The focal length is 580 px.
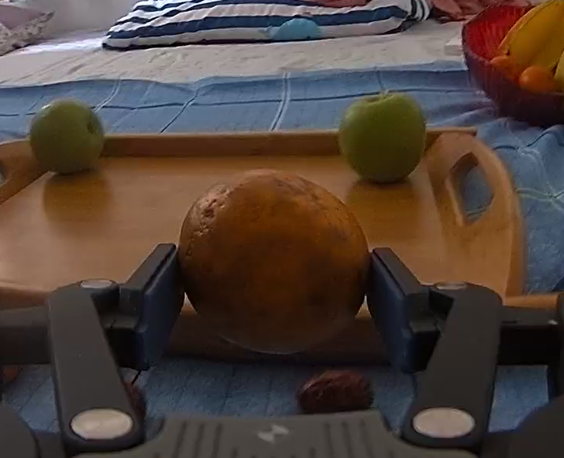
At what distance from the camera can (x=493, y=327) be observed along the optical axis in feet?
0.27

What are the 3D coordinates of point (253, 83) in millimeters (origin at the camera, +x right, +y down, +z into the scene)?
(-34, -171, 677)

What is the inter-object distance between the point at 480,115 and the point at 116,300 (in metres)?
0.48

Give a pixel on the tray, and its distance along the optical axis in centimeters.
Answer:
(126, 212), 36.3 centimeters

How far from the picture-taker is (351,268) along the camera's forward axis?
12.7 centimetres

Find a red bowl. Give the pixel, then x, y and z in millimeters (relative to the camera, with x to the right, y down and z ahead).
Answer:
(556, 103), at (242, -102, 467)

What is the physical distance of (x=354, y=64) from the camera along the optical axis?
86.8cm

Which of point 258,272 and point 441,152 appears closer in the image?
point 258,272

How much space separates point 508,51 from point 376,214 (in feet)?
0.98

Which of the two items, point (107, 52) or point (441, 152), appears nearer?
point (441, 152)

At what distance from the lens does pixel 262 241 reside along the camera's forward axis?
0.12 meters

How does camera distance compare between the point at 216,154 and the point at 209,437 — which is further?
the point at 216,154

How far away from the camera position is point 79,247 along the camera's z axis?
1.051 ft

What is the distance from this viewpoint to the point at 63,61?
1139mm

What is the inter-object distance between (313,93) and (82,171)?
0.29 m

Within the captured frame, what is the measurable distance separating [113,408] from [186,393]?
0.16 meters

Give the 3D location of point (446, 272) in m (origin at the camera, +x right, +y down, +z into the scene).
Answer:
(0.077, 0.022, 0.271)

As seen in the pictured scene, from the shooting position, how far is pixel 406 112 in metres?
0.36

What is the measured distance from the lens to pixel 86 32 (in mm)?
1669
